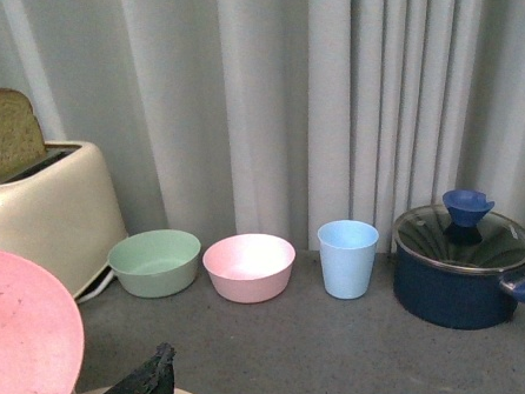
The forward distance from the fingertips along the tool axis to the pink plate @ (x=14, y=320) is 19.1 centimeters.
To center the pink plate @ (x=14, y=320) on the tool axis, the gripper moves 23.1 centimeters left and 13.3 centimeters down.
